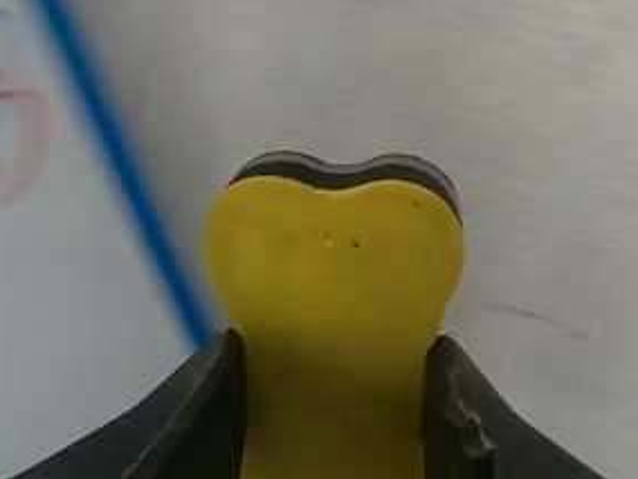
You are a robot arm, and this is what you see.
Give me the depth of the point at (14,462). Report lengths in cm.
26.4
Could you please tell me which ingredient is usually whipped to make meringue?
Egg whites, with sugar
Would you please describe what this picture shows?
A gripper with two dark fingers holds a yellow object with a dark and grey layered edge over a pale surface, with a blue line and a faint reddish mark on the left.
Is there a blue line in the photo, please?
Yes, a blue line runs diagonally on the left side.
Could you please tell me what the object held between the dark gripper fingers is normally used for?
It looks like a whiteboard eraser, which is normally used for wiping marker off a board.
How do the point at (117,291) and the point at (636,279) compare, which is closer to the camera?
point at (636,279)
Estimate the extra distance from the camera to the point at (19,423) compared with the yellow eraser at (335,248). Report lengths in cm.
13.2
